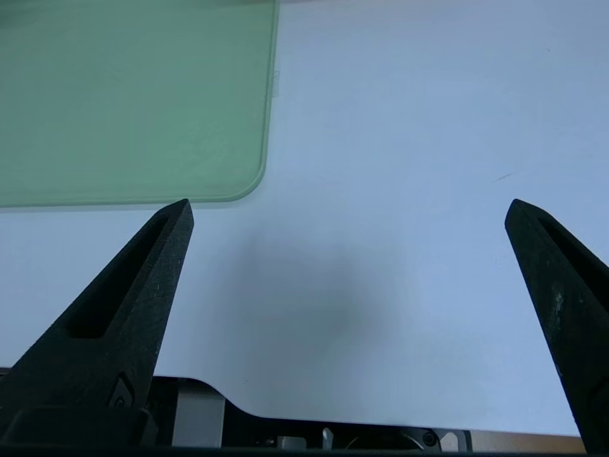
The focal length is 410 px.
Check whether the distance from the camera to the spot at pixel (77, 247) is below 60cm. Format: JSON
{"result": true}
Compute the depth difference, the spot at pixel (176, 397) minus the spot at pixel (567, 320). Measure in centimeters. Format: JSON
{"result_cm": 23.3}
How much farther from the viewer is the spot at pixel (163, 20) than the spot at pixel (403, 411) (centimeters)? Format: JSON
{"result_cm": 15.2}
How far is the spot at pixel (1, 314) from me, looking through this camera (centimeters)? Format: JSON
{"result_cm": 36.4}
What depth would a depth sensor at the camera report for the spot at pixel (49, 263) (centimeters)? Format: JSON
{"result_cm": 37.2}
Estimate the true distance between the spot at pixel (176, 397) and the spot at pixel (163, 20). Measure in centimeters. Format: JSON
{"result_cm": 37.5}
